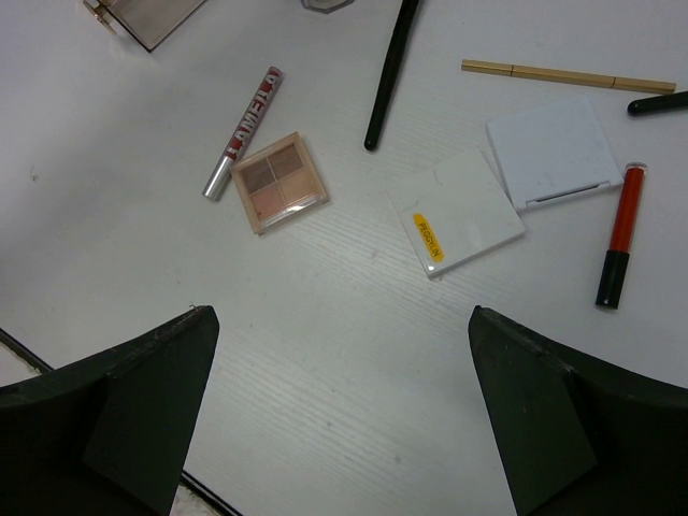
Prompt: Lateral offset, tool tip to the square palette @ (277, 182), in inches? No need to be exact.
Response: Close to 2 inches left.

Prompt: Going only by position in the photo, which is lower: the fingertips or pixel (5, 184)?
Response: The fingertips are lower in the photo.

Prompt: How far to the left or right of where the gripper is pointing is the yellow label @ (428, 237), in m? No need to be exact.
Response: Estimate: 0.06 meters right.

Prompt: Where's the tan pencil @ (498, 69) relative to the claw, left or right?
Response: Right!

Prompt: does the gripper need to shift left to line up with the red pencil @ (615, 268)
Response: No.

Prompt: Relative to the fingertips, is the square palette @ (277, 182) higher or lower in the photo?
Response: In the photo, the square palette @ (277, 182) appears higher than the fingertips.

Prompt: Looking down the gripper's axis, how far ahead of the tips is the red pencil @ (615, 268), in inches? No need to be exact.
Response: Approx. 4 inches.

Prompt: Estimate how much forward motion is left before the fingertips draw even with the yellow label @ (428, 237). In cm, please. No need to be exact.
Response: About 13 centimeters along the axis.

